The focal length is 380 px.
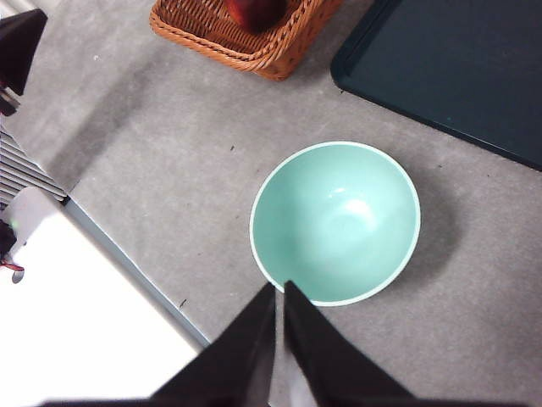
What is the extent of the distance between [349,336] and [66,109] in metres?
0.48

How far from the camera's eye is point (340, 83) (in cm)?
36.5

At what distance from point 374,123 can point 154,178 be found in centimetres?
23.8

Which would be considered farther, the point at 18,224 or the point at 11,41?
the point at 18,224

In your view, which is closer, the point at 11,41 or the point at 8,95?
the point at 11,41

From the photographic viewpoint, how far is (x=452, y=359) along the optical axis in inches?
10.06

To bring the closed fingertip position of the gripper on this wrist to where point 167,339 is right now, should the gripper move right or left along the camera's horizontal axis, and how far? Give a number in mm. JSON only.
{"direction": "left", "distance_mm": 100}

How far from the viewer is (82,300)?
0.40 meters

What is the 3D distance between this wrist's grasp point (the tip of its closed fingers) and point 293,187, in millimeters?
185

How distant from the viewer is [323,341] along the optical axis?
8.4cm

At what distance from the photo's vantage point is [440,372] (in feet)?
0.84

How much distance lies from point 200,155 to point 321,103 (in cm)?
13.7

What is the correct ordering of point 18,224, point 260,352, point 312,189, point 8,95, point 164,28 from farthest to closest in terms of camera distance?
point 18,224
point 164,28
point 8,95
point 312,189
point 260,352

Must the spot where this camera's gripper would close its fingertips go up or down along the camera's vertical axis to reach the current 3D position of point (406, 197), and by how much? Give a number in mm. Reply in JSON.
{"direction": "up", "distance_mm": 33}

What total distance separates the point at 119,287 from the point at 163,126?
0.18 meters

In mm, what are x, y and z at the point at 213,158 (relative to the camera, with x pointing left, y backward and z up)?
(66, -397, 45)

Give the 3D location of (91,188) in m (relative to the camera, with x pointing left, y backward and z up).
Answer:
(0.219, -0.450, 0.016)

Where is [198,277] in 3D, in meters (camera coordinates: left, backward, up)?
(0.073, -0.352, -0.069)

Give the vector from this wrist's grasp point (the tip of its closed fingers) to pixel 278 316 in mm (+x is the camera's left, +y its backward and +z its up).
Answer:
(1, -189, -64)

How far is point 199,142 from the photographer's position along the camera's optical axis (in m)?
0.41

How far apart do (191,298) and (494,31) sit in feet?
1.15

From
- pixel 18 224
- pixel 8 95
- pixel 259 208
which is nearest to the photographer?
pixel 259 208

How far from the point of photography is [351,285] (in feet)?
0.88

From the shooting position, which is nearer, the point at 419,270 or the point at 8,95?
the point at 419,270

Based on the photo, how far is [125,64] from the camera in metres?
0.51

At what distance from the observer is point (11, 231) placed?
18.77 inches

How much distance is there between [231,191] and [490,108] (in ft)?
0.76
